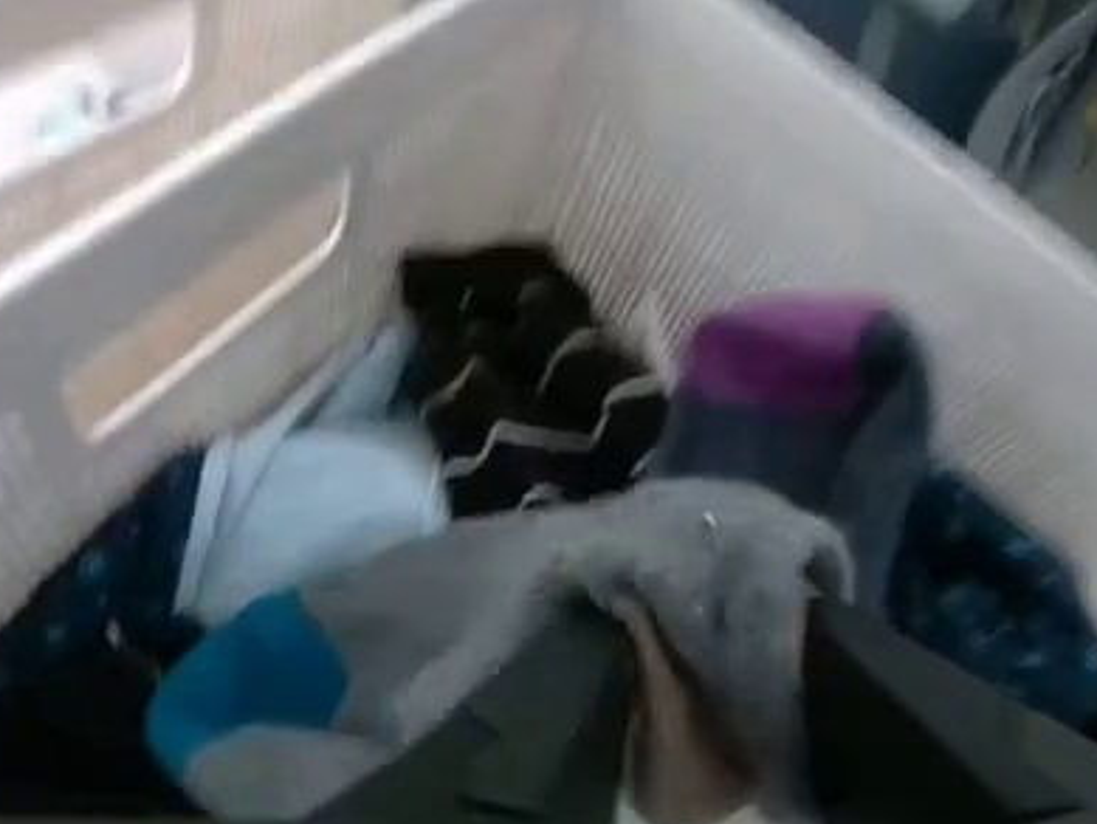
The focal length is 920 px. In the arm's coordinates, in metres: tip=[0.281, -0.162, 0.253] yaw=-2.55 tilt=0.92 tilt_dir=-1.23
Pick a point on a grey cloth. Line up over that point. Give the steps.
Grey cloth: pixel (695, 548)
Spot straight below the gripper: (728, 642)
Offset right in the picture: about -0.011 m
Offset up in the picture: about 0.004 m
Picture right, in the arm's axes = (cos(yaw), sin(yaw)) = (cos(-2.55), sin(-2.55)) = (-0.830, -0.558)
Picture up, in the arm's axes = (-sin(yaw), cos(yaw)) = (0.558, -0.830)
Move = offset right * picture right + offset up * picture up = -0.011 * (-0.830, -0.558) + 0.004 * (0.558, -0.830) = (0.011, 0.003) m
New position = tip + move = (0.281, -0.162) + (0.011, 0.003) = (0.292, -0.159) m
Length of the move = sqrt(0.011^2 + 0.003^2) = 0.011 m
Lined up to begin with (within 0.02 m)? 0.011 < 0.02, so yes
